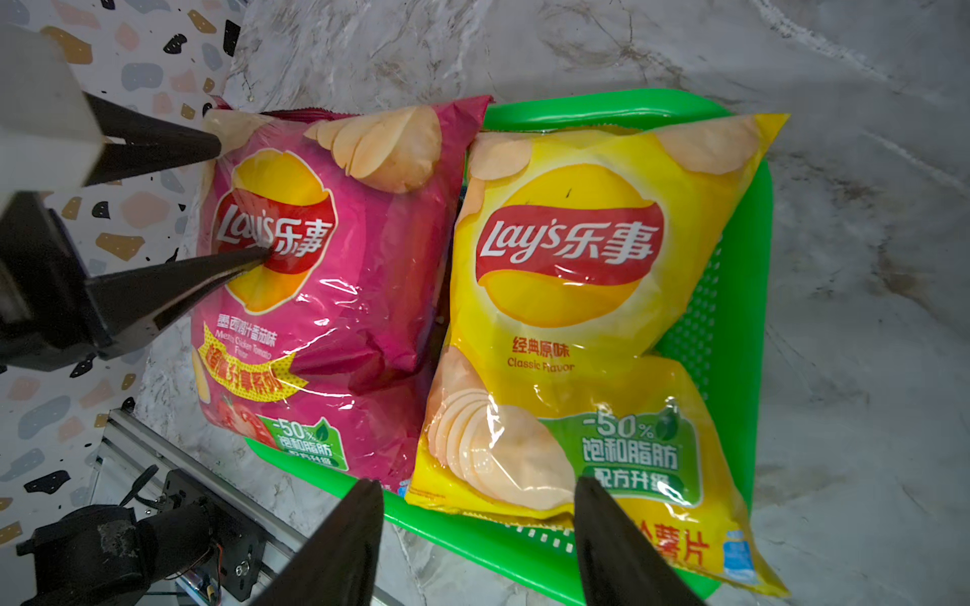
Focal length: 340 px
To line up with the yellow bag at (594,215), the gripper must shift right.
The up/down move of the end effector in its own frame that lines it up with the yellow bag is 0.053m up.
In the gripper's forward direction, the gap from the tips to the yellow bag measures 0.083m.
